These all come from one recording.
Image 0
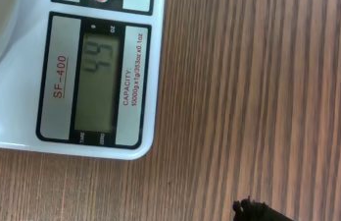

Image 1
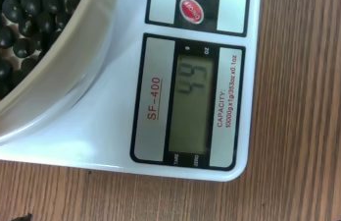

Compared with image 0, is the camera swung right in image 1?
no
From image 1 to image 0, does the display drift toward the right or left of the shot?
left
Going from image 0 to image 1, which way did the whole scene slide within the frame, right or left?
right
